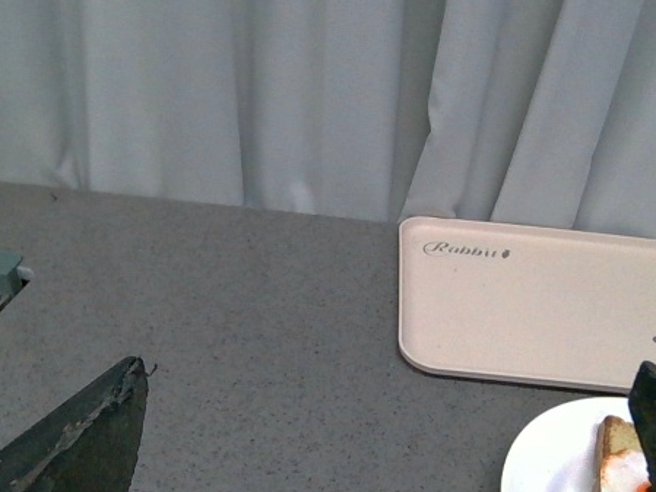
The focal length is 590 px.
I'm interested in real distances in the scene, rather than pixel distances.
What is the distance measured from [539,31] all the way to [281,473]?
0.49 meters

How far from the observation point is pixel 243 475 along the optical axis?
0.39 metres

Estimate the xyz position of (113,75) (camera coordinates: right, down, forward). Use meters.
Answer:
(-0.244, -0.194, 0.670)

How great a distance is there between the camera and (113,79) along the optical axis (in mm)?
672

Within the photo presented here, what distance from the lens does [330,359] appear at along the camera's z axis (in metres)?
0.50

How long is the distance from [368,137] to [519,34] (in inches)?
7.37

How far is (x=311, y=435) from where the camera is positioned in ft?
1.40

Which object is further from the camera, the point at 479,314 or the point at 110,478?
the point at 479,314

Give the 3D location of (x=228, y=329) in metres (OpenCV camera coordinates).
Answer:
(-0.090, 0.076, 0.529)

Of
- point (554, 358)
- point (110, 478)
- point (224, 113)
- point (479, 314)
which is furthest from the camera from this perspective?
point (224, 113)

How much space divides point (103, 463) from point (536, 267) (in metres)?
0.62

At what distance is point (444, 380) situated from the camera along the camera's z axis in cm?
48.6

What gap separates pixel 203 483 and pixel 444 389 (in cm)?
20.6

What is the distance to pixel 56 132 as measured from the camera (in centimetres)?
73.4

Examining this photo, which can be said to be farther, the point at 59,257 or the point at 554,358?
the point at 59,257

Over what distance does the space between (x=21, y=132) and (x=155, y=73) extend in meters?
0.20

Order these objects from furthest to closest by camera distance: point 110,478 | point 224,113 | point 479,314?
point 224,113
point 479,314
point 110,478

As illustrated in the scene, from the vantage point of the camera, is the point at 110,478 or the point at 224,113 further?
the point at 224,113

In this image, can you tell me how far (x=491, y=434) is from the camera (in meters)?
0.44

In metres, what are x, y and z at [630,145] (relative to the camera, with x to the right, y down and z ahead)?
(0.330, -0.110, 0.636)

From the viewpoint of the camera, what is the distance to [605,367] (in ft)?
1.68

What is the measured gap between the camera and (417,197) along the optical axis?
690 mm

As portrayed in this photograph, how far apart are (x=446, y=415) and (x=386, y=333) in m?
0.10
